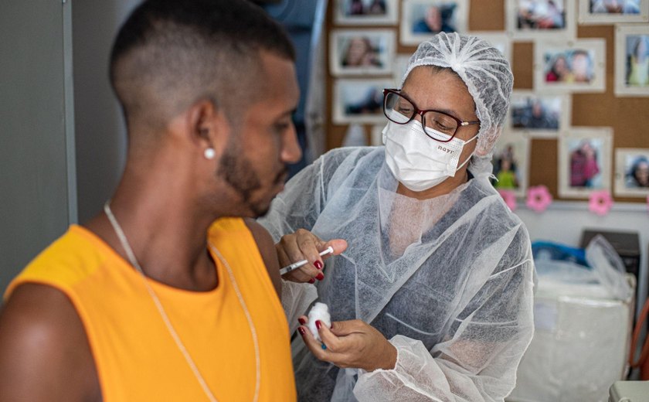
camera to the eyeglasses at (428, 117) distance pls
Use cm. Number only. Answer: 148.5
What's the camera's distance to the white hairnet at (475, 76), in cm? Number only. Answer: 148.6
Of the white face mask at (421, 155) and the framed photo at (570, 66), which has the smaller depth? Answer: white face mask
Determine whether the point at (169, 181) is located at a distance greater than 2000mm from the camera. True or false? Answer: False
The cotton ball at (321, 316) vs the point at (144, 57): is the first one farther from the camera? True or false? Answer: True
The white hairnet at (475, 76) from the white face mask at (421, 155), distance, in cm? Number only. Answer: 13.8
